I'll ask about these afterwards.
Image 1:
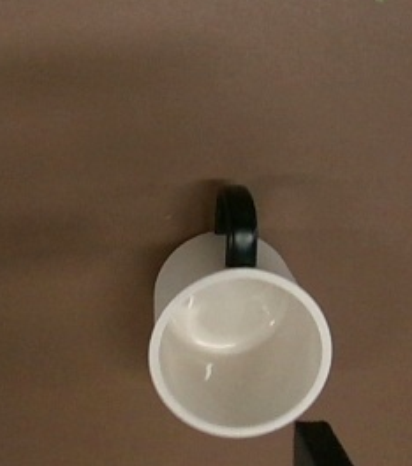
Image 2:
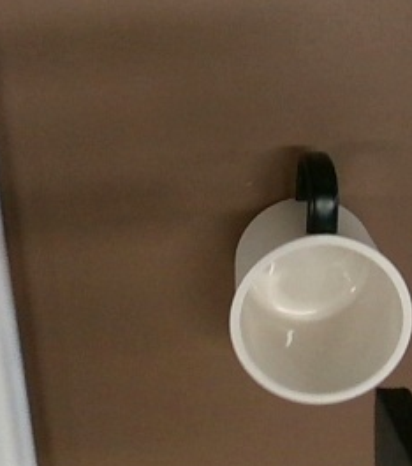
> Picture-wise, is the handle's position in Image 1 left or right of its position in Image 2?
left
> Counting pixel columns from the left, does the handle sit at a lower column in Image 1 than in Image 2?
yes
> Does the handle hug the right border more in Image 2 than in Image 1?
yes
